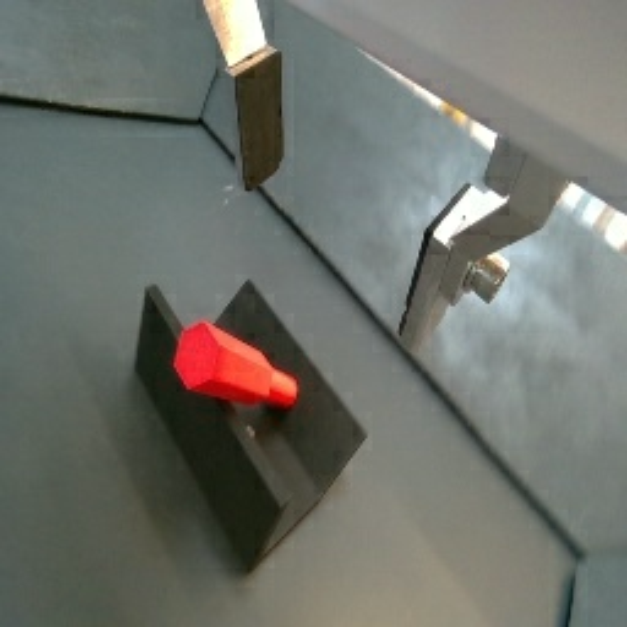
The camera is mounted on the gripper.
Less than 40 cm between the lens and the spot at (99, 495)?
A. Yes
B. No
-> A. Yes
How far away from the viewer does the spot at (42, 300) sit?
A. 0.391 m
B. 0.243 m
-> B. 0.243 m
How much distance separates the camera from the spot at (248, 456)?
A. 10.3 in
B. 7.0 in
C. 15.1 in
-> B. 7.0 in
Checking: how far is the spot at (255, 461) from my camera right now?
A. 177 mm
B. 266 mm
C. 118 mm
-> A. 177 mm
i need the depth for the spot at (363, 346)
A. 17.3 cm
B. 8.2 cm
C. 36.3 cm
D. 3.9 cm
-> C. 36.3 cm
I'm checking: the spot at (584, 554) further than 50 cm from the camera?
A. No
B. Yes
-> A. No
